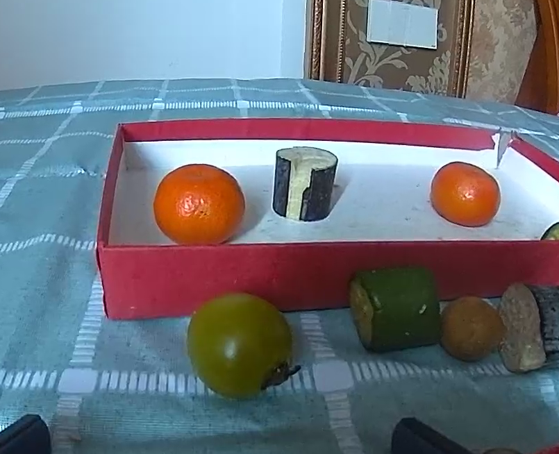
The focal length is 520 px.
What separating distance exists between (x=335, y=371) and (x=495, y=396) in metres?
0.06

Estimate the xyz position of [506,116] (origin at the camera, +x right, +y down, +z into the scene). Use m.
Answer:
(0.318, -0.160, 0.666)

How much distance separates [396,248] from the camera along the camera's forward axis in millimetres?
205

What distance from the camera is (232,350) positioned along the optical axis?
15.4cm

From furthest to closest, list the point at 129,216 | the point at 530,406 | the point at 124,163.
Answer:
the point at 124,163, the point at 129,216, the point at 530,406

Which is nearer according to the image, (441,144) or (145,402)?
(145,402)

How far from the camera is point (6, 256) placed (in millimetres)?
239

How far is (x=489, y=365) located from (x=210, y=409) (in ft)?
0.37

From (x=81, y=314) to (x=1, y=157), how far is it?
0.24m

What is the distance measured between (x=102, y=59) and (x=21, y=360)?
797 mm

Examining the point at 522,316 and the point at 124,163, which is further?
the point at 124,163

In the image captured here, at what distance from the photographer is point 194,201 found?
23.7cm

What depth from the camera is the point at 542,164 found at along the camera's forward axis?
37.5 cm

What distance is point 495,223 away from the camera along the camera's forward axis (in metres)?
0.32

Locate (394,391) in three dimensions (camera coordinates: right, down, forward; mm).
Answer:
(42, 57, 174)

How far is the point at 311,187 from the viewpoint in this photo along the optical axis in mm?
281

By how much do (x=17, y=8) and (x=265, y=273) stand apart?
0.81 m

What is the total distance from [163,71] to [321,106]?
1.493 feet

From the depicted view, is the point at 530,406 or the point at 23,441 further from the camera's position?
the point at 530,406

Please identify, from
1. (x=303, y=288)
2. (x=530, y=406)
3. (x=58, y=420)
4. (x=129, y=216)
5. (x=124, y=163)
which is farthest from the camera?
(x=124, y=163)

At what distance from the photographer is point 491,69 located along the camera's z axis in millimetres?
1171

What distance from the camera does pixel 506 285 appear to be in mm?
232

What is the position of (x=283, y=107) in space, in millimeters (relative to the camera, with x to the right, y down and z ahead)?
(6, -129, 547)
